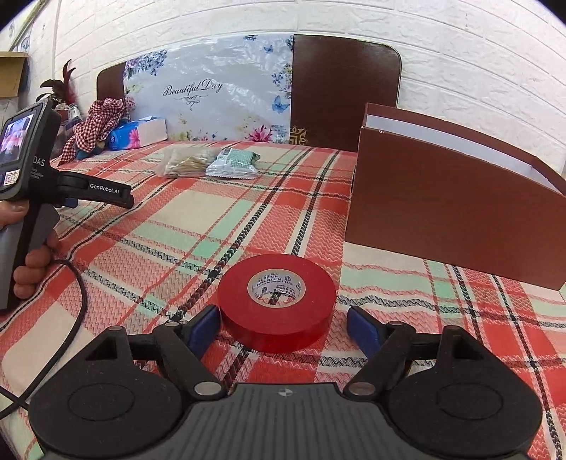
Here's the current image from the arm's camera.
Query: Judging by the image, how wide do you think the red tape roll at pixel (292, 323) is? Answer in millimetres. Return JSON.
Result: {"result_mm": 60}
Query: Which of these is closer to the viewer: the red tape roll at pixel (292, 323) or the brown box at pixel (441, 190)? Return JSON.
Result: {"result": "red tape roll"}
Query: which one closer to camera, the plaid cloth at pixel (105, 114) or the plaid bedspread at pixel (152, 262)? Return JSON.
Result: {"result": "plaid bedspread"}
